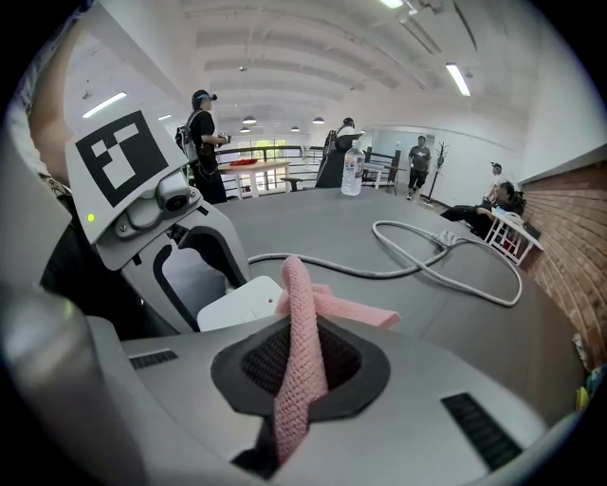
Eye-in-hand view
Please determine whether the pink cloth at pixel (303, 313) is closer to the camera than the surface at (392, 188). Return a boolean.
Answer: true
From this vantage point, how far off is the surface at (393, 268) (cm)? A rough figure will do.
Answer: 20 cm
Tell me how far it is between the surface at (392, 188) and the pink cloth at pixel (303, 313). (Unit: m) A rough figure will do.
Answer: 5.57 m
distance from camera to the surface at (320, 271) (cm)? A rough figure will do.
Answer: 20 cm
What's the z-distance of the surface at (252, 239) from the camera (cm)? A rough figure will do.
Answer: 26 cm
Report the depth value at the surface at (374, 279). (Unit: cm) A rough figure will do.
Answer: 19 cm
